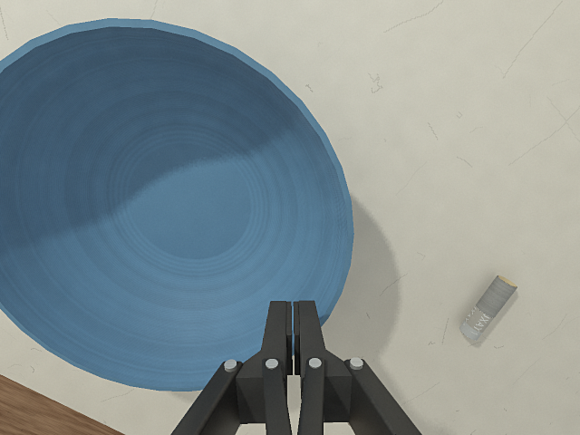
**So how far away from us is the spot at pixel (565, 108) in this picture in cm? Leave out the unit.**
20.5

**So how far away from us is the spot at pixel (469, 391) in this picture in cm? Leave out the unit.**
28.6

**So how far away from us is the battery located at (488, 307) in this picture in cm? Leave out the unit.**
24.1

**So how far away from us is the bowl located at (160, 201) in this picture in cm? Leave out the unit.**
22.3

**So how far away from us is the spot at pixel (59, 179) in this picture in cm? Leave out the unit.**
19.9

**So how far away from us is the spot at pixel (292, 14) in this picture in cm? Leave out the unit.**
18.8

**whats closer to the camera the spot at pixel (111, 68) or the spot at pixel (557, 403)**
spot at pixel (111, 68)

